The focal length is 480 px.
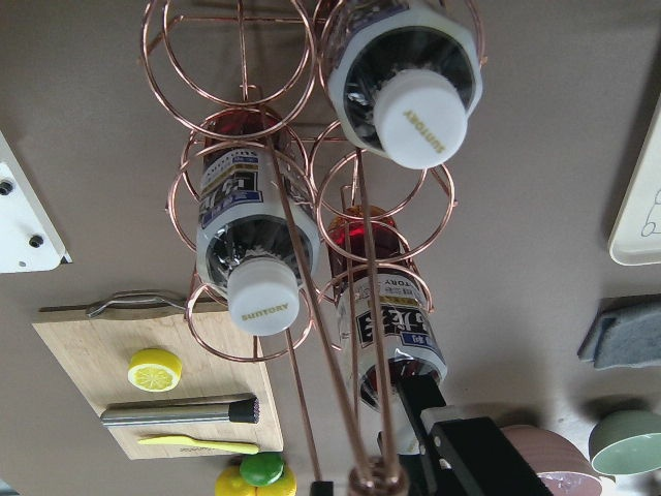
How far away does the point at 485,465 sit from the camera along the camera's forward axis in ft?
0.677

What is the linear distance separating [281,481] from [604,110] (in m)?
0.669

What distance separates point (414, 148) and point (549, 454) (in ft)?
2.021

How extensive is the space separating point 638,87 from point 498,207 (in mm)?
145

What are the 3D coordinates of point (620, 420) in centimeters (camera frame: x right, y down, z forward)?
(41.5, 24.2, 68.7)

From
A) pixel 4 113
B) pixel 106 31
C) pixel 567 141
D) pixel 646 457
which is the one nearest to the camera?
pixel 106 31

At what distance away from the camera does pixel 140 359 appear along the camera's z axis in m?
0.536

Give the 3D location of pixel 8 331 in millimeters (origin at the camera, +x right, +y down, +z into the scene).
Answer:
(-364, 91, 541)

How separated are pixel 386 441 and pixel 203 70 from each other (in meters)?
0.288

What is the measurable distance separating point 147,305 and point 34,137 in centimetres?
19.9

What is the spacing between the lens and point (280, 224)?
258 mm

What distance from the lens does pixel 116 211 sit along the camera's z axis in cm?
43.9

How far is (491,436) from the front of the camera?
0.224 m

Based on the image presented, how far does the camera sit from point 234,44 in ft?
1.143

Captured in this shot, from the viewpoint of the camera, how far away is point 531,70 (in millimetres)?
369

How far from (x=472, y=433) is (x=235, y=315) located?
5.01 inches

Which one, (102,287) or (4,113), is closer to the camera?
(4,113)

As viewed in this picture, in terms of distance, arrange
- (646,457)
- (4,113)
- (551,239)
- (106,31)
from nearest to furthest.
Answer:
(106,31) < (4,113) < (551,239) < (646,457)

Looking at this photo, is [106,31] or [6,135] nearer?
[106,31]

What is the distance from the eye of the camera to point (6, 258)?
45.5 cm

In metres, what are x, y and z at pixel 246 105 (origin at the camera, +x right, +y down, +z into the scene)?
(-0.060, -0.104, 0.344)

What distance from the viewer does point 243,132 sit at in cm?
34.1

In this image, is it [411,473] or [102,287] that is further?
[102,287]
